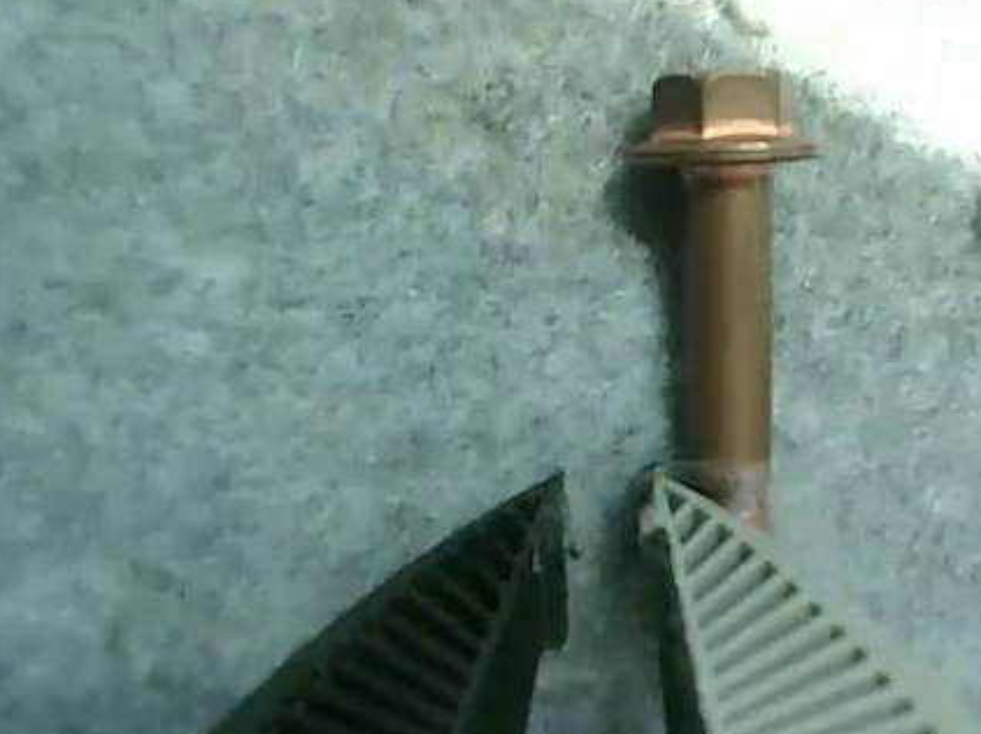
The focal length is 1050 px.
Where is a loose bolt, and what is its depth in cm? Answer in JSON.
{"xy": [724, 291], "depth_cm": 11.3}
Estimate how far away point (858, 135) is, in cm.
13.0
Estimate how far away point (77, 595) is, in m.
0.101
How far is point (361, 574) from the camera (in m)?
0.111
